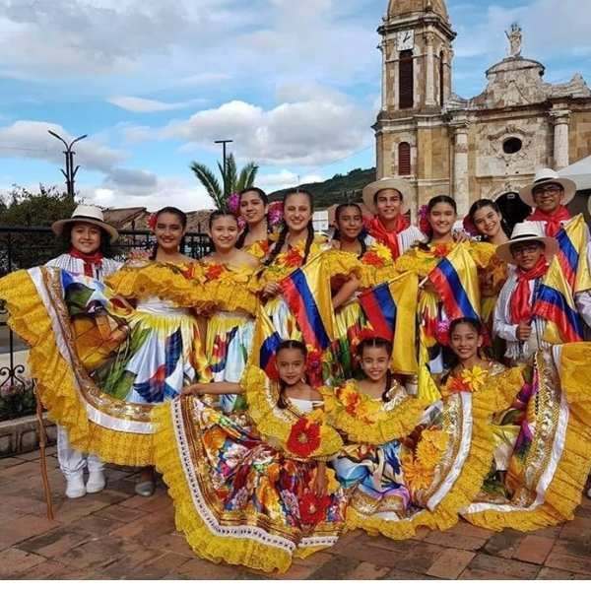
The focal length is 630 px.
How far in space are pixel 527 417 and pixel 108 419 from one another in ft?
8.34

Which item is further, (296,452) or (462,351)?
(462,351)

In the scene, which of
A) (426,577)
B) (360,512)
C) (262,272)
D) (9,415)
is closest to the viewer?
(426,577)

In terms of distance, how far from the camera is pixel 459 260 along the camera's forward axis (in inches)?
171

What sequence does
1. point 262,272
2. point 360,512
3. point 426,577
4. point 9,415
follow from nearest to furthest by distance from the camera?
point 426,577 < point 360,512 < point 262,272 < point 9,415

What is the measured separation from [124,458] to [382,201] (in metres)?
2.56

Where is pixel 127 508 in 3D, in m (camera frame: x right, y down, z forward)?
(-1.01, 1.28, 3.76)

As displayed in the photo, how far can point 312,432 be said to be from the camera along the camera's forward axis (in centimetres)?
328

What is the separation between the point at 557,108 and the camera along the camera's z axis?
28062 mm

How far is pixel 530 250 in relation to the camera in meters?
4.01

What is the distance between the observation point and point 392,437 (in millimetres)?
3600

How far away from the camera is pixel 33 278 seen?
372cm

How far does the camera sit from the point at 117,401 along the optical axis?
12.9ft

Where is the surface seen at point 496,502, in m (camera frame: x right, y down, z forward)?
(1.16, 1.19, 3.61)

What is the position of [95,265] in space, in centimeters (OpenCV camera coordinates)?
(-132, -20, 413)

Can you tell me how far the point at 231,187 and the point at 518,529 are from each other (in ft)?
74.9

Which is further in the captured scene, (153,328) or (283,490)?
(153,328)

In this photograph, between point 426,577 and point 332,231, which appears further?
point 332,231

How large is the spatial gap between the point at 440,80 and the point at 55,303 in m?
32.4

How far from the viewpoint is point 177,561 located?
3047mm

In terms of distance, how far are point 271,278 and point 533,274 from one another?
168 cm

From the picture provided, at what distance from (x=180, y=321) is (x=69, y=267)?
785 mm

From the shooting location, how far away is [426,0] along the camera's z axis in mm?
31734
